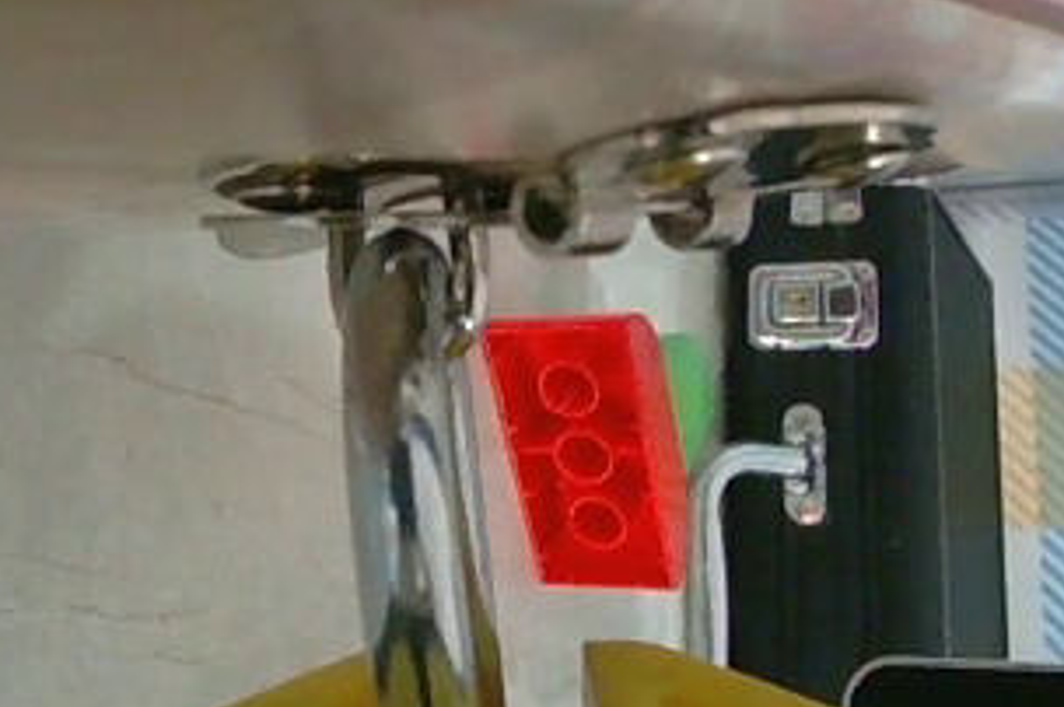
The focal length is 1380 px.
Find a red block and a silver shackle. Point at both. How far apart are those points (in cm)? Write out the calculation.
Red block: at (582, 446), depth ≈ 28.8 cm
Silver shackle: at (407, 470), depth ≈ 6.8 cm
Difference in the image plane ≈ 4.5 cm
Depth difference = 28.8 - 6.8 = 22.0 cm
Distance = √(difference in the image plane² + depth difference²) = √(4.5² + 22.0²) = 22.5 cm
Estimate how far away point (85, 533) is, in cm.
17.5
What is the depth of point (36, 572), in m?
0.166
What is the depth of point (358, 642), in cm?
23.4
